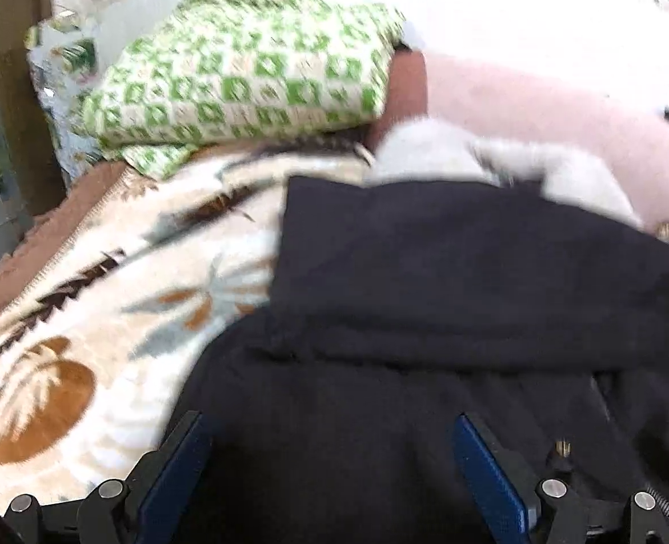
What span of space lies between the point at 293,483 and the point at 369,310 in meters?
0.103

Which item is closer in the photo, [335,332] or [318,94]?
[335,332]

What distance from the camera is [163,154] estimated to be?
1.662 feet

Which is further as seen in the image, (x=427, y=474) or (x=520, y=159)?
(x=520, y=159)

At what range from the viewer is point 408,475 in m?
0.123

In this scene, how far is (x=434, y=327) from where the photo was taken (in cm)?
18.9

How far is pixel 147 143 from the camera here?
0.514 meters

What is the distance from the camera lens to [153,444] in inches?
6.67

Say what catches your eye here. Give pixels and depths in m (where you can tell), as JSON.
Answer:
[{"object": "pink bolster", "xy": [564, 133], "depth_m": 0.457}, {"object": "dark navy jacket", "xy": [449, 282]}, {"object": "green-and-white patterned pillow", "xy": [244, 76], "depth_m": 0.419}, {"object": "white fur collar", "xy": [449, 150], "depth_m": 0.366}]

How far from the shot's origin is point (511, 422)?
153 millimetres

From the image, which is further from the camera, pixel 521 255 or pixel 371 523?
pixel 521 255

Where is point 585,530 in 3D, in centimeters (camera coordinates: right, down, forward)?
(5.4, 5.2, 4.4)

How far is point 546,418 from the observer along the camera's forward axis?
156 mm

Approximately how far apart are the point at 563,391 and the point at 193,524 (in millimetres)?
217

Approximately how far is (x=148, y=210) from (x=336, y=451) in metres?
0.431

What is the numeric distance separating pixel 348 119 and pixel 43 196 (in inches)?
33.02

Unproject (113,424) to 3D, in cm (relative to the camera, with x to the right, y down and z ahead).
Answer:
(-14.2, 9.2, 17.6)

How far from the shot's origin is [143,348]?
23.0 cm
